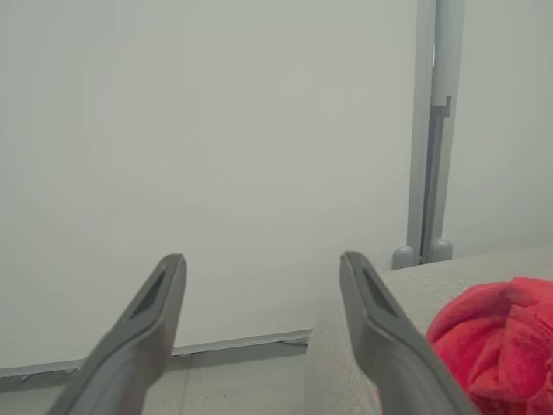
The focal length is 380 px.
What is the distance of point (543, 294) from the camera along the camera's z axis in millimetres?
212

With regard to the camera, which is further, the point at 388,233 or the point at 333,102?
the point at 388,233

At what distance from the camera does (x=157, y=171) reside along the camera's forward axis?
63.3 cm

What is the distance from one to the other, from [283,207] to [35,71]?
0.44 meters

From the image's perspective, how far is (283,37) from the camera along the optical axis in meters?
0.59

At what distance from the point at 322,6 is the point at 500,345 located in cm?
52.7

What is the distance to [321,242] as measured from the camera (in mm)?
720

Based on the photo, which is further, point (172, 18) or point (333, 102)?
point (333, 102)

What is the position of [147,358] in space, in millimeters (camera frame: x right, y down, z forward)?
(-28, 32, 79)

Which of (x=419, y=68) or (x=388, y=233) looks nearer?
(x=419, y=68)

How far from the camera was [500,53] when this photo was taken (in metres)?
0.64

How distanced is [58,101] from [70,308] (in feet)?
1.25

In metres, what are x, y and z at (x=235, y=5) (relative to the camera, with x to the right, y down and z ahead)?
(-0.061, -0.293, 0.567)

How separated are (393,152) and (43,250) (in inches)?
25.23

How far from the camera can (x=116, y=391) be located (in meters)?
0.07

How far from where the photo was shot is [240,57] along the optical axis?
23.36 inches

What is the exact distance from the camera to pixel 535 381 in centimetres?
19.2
